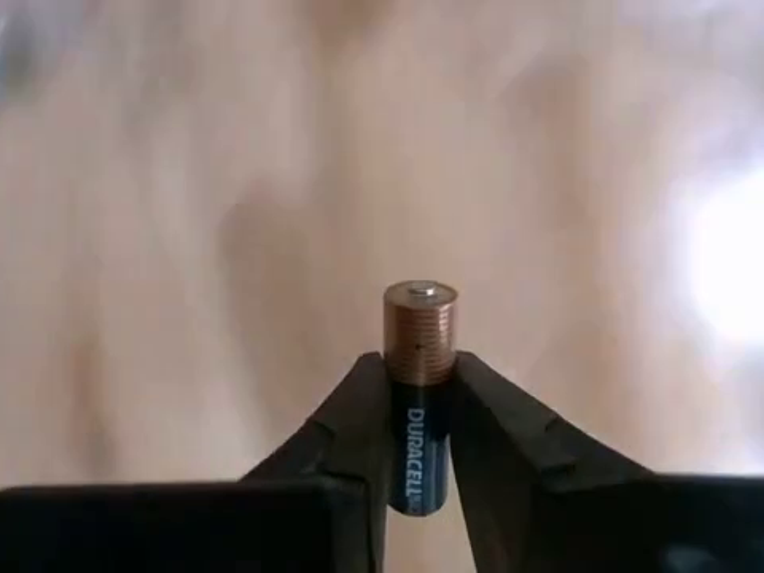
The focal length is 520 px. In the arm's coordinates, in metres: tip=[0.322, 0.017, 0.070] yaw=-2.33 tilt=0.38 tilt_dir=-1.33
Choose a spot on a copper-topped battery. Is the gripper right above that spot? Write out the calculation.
Copper-topped battery: at (417, 300)
Going straight down, the gripper lands at: (355, 328)
Offset right in the picture ≈ -0.008 m, after correcting for the viewing angle (in raw pixels, the point is right of the landing spot)
Offset up in the picture ≈ 0.017 m
Picture right, in the arm's axes = (cos(yaw), sin(yaw)) = (cos(-2.33), sin(-2.33)) = (-0.688, -0.725)
Picture up, in the arm's axes = (-sin(yaw), cos(yaw)) = (0.725, -0.688)
Move = offset right × picture right + offset up × picture up = -0.008 × (-0.688, -0.725) + 0.017 × (0.725, -0.688) = (0.018, -0.006) m
New position = tip + move = (0.322, 0.017) + (0.018, -0.006) = (0.340, 0.011) m
Length of the move = √(0.018² + (-0.006)²) = 0.019 m
Lined up (within 0.02 m)? 0.019 < 0.02, so yes
